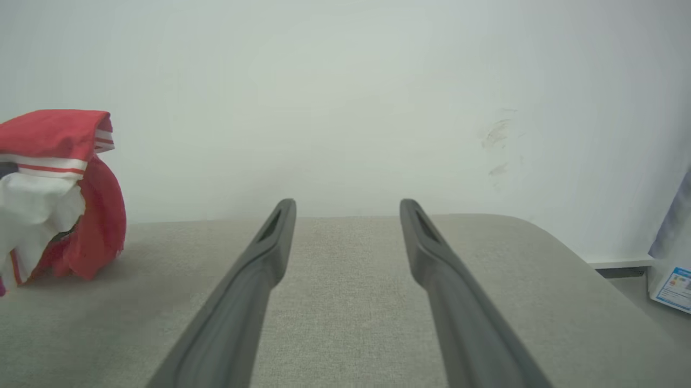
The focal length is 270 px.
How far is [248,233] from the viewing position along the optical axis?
46.4cm

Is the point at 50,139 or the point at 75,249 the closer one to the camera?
the point at 50,139

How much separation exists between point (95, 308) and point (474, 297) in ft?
1.425

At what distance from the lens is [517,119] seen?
60.7 centimetres

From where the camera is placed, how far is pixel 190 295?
0.325 metres

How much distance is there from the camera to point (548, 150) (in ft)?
2.067

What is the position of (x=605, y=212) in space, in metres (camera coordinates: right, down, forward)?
(0.712, 0.062, 0.687)

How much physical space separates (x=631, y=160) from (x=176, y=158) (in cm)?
116.4

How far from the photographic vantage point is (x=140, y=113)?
25.12 inches

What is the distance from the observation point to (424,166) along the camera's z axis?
659mm

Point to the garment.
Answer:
[48, 130]

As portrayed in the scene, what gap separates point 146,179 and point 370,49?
67.1 cm

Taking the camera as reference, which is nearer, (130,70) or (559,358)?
(559,358)

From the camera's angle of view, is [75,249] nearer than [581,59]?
Yes

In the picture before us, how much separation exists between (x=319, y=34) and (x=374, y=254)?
47.4 cm

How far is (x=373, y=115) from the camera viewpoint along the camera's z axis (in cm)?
61.9

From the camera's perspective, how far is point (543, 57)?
0.557 metres

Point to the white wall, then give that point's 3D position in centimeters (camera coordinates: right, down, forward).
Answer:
[345,97], at (0.4, -21.4, 60.6)

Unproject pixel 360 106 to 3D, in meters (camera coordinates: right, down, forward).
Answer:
(0.038, -0.195, 0.612)
